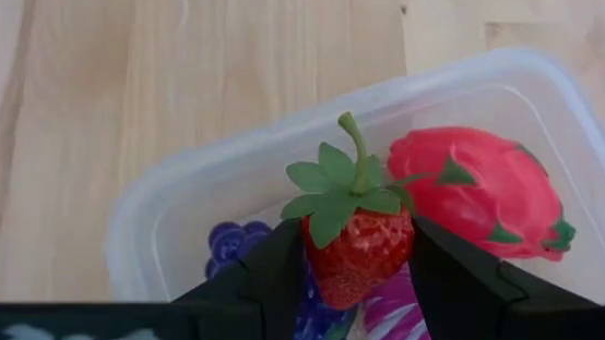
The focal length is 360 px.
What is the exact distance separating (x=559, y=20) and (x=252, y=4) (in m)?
0.17

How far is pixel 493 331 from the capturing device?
0.06m

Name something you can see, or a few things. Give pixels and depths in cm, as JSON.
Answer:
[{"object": "tupperware", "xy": [166, 207], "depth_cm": 16.0}, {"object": "spiky magenta fruit", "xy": [477, 194], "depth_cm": 12.0}, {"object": "strawberry", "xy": [358, 239], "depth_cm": 8.1}]

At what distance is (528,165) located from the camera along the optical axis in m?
0.12

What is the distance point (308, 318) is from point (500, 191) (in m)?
0.08

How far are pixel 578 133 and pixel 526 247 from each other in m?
0.10

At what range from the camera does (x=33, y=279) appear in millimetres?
152

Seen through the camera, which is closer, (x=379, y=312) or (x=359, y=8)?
(x=379, y=312)

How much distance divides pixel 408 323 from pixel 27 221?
0.531 feet

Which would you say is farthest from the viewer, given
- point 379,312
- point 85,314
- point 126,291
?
point 126,291

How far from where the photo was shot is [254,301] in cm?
5.8

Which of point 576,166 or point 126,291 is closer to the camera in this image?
point 126,291

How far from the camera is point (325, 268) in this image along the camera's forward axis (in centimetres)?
8.9

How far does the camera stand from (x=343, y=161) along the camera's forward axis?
0.334 feet

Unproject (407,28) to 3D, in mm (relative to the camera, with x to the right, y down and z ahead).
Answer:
(56, -75, 185)

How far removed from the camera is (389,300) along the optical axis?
0.374 ft

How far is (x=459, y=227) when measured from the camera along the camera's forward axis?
0.397 ft

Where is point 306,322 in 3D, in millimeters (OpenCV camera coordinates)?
(1, 46, 107)
